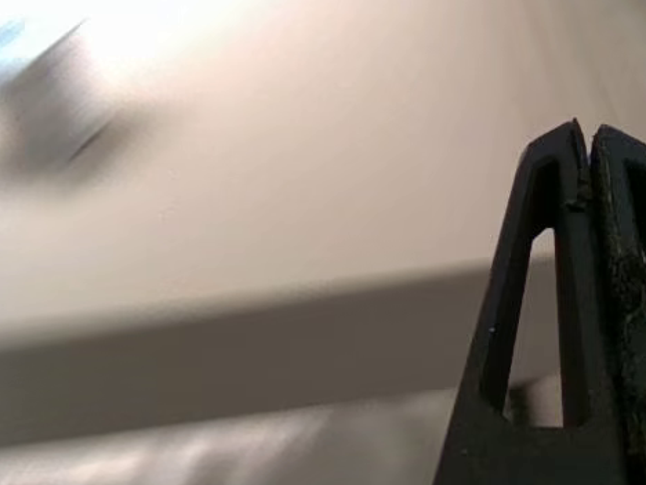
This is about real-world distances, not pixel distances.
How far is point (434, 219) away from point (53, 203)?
18.4cm

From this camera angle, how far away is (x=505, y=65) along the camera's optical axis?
19.13 inches

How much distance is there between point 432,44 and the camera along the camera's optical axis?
0.511 metres

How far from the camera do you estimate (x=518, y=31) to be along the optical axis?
50.9 cm

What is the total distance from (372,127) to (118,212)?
127 millimetres

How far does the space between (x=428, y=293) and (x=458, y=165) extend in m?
0.074

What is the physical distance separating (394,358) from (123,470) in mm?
372

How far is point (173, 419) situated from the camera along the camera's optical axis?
452 millimetres

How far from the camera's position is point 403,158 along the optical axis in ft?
1.462

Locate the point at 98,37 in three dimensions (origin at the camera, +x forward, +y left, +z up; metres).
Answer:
(0.574, 0.130, 0.122)

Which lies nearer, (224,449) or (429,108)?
(429,108)

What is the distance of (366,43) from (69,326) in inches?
9.01

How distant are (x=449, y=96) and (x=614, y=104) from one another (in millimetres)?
88

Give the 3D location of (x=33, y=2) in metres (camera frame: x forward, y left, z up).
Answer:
(0.618, 0.179, 0.153)

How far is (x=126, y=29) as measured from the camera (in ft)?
1.888

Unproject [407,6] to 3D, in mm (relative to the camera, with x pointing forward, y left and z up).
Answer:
(546, -52, 143)

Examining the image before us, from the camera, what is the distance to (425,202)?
419mm

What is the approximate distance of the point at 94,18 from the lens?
592 mm

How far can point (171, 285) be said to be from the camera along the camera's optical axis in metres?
0.412
